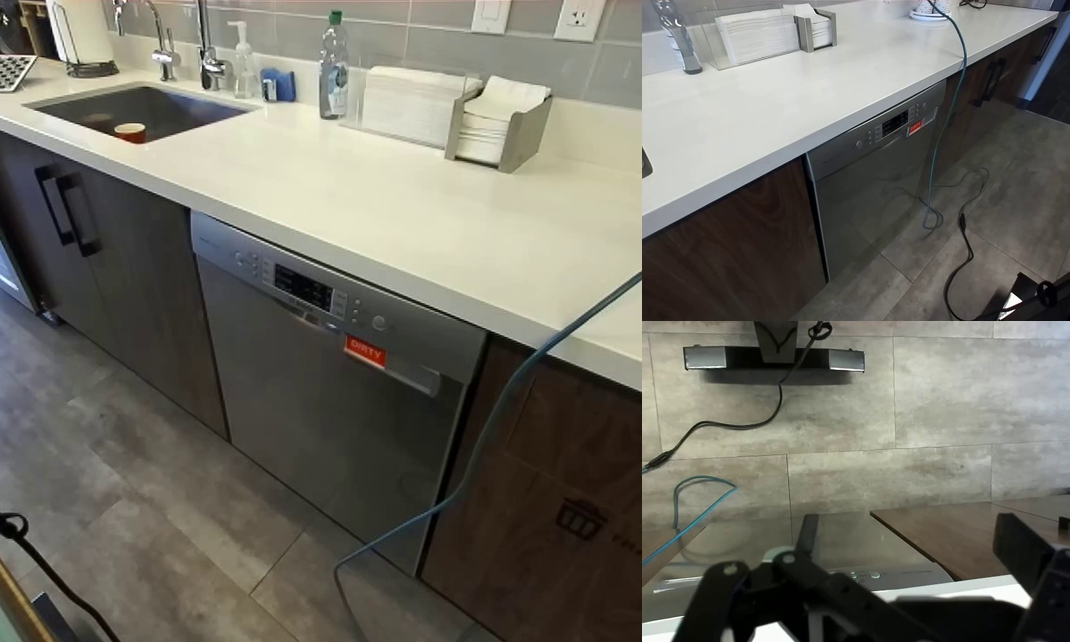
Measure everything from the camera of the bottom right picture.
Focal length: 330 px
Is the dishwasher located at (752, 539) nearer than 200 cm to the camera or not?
Yep.
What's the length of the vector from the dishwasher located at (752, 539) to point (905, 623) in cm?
Around 97 cm.
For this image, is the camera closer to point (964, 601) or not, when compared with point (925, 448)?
Yep.
